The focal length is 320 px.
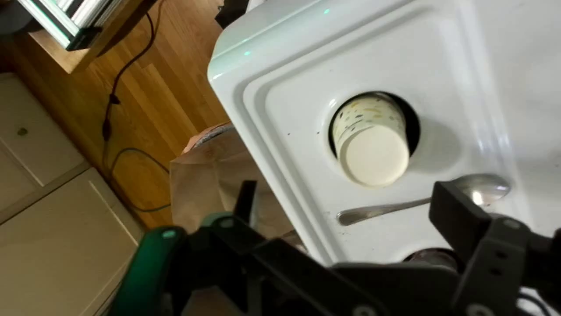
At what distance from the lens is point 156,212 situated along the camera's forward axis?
65.86 inches

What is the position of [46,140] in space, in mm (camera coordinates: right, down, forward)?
(-1079, -86, 1469)

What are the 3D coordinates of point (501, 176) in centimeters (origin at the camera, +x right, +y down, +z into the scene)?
(23.6, 1.8, 34.9)

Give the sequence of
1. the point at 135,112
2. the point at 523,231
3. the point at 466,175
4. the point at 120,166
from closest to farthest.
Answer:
the point at 523,231
the point at 466,175
the point at 135,112
the point at 120,166

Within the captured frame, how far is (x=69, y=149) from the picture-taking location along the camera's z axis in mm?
1549

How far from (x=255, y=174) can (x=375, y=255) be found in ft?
0.979

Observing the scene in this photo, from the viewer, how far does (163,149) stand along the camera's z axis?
150.6 centimetres

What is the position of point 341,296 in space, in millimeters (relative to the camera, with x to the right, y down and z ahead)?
(13, 31, 73)

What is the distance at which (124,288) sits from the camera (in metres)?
0.084

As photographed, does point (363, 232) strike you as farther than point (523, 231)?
Yes

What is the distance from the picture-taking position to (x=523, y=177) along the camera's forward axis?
33.9cm

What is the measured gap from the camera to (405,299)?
8.3 cm

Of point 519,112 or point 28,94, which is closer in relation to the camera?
point 519,112

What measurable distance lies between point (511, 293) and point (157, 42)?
4.720 ft

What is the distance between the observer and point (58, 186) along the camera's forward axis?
1427 mm

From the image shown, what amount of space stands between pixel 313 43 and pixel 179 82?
45.67 inches

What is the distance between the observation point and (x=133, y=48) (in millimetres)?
1332

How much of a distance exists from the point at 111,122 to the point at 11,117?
0.386 m

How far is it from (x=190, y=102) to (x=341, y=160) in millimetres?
1205

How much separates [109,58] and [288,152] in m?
1.304

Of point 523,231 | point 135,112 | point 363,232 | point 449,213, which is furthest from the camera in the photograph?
point 135,112

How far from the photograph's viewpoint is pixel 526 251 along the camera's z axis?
0.095 metres

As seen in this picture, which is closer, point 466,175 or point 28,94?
point 466,175
